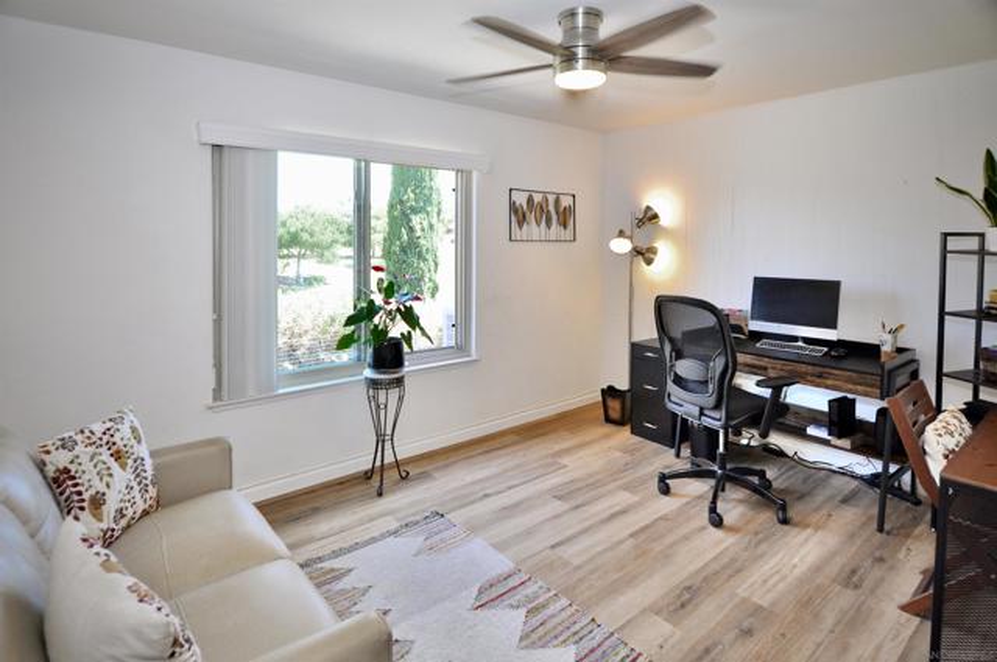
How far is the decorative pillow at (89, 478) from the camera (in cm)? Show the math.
Edges: (64, 432), (112, 544)
True span ≈ 44.6 cm
Span in pixels = √((112 - 64)² + (544 - 432)²) = 122 px
Focal length ≈ 440 px
Depth = focal length × true span / span in pixels = 440 × 44.6 / 122 = 160.9 cm
